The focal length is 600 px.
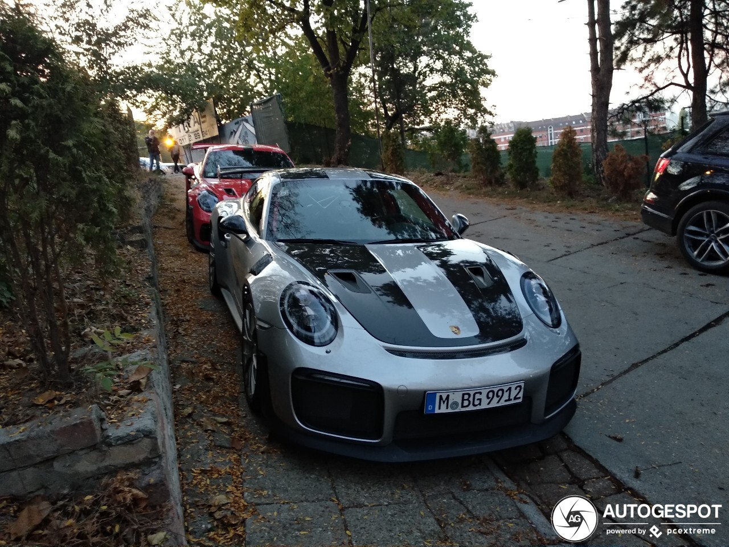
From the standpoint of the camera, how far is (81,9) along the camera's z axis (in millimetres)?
9844

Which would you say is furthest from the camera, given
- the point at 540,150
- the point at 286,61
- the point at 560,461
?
the point at 286,61

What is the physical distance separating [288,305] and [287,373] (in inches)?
15.6

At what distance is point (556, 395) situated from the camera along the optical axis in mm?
3254

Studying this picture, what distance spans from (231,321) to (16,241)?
9.20 ft

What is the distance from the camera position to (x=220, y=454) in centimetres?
320

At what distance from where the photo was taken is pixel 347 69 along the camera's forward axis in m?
19.7

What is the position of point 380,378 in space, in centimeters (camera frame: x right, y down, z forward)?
(8, 50, 287)

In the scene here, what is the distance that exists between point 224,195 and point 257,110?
58.8 ft

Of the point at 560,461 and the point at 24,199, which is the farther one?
the point at 560,461

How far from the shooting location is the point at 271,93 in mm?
35906

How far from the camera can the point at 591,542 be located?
271 cm

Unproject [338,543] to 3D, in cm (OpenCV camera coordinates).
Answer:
(-11, 116, 257)

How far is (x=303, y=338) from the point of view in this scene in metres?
3.06

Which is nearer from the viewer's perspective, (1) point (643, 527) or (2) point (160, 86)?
(1) point (643, 527)

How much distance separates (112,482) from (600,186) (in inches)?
471

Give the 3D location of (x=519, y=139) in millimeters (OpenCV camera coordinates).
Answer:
(3252, -2799, 12539)

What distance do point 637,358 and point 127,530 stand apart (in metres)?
3.79

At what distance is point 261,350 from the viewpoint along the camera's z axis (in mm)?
3311

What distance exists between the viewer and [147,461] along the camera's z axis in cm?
244

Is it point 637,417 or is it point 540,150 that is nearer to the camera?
point 637,417

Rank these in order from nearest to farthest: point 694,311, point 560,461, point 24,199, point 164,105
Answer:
point 24,199
point 560,461
point 694,311
point 164,105

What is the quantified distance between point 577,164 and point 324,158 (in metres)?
14.8
